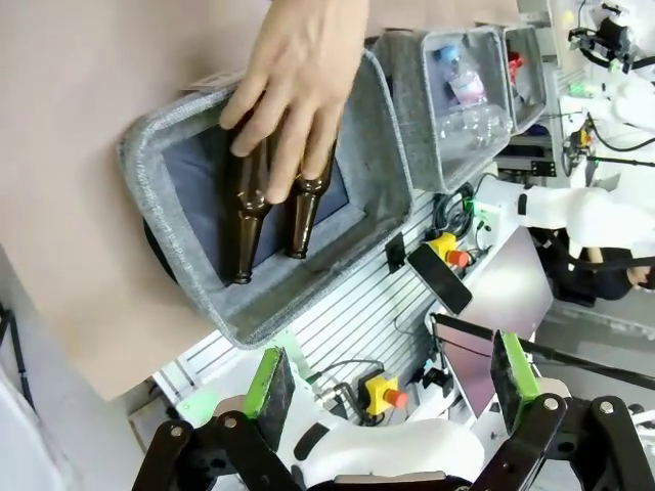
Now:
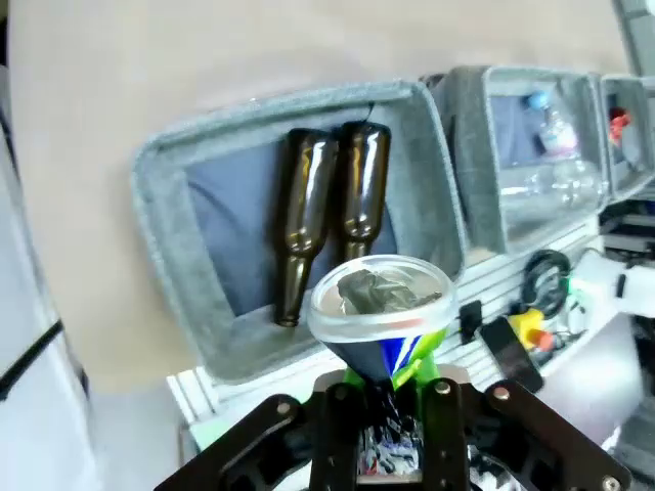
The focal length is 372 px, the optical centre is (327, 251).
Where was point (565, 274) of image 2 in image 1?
[469, 199]
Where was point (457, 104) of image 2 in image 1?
[393, 67]
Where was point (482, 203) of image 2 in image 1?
[418, 150]
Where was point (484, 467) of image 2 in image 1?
[428, 380]
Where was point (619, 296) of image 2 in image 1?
[522, 213]
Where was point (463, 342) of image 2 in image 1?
[391, 270]
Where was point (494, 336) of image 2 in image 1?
[421, 261]
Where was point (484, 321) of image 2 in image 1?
[407, 249]
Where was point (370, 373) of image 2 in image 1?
moved
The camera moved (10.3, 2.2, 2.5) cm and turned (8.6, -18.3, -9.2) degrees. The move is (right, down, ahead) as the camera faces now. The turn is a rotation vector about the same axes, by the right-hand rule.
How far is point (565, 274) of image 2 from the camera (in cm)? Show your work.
In image 1: (469, 199)
Lens distortion: too large to triangulate
Depth ≈ 76.4 cm
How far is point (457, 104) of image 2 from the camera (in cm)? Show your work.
In image 1: (393, 67)
Lens distortion: too large to triangulate
Depth ≈ 37.7 cm
